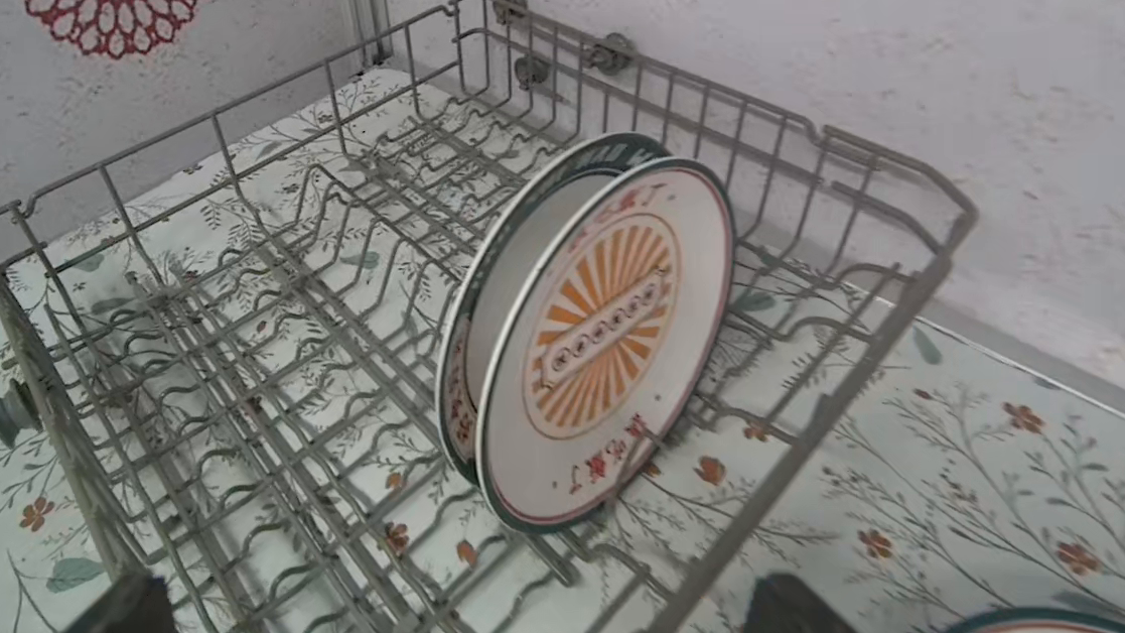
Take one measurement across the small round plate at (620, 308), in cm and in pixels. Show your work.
Physical size ≈ 17.6 cm
Opposite edges: (504, 520), (707, 167)
Size in pixels = √((707 - 504)² + (520 - 167)²) = 407 px
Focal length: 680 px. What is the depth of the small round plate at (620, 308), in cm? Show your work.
Depth = focal length × physical size / size in pixels = 680 × 17.6 / 407 = 29.4 cm
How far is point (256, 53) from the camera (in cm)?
72.1
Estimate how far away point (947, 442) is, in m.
0.37
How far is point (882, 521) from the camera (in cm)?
34.6
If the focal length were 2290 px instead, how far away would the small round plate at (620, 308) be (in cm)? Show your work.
Depth = focal length × physical size / size in pixels = 2290 × 17.6 / 407 = 99.0 cm
